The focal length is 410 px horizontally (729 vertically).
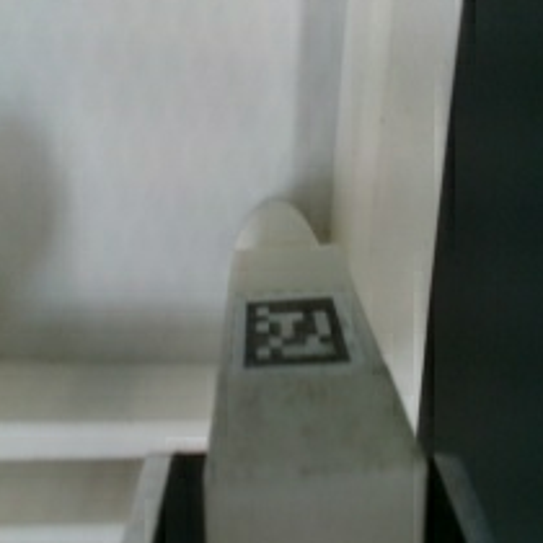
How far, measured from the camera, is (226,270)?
0.145 m

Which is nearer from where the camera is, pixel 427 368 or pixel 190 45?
pixel 190 45

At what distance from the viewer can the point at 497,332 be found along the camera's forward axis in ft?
0.537

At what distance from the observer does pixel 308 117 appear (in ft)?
0.463

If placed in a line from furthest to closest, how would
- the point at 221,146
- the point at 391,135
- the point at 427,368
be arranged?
1. the point at 427,368
2. the point at 221,146
3. the point at 391,135

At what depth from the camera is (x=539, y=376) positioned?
169mm

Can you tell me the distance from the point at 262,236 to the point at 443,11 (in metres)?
0.066

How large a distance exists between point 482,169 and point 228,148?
9.4 centimetres

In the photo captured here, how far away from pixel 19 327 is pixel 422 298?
133 millimetres

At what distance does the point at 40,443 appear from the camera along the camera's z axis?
0.393 feet

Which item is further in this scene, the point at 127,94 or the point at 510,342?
the point at 510,342

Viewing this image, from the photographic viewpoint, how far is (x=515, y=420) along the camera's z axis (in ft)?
0.561

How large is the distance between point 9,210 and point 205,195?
6.3 centimetres

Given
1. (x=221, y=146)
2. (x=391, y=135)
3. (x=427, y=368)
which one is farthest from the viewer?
(x=427, y=368)

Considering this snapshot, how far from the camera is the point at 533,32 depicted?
14.7 centimetres

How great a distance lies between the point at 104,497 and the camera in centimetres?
12.8

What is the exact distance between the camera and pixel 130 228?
13.9cm

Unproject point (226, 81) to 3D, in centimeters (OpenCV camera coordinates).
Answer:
(-1.5, -3.6, 13.6)

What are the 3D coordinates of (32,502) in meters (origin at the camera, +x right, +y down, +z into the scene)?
(-0.073, 0.039, 0.125)

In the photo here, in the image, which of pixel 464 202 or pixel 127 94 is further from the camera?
pixel 464 202

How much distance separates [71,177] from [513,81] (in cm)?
15.6

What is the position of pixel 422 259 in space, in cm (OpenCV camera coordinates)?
(4.6, -0.2, 12.4)

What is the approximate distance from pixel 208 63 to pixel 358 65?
4.9 cm
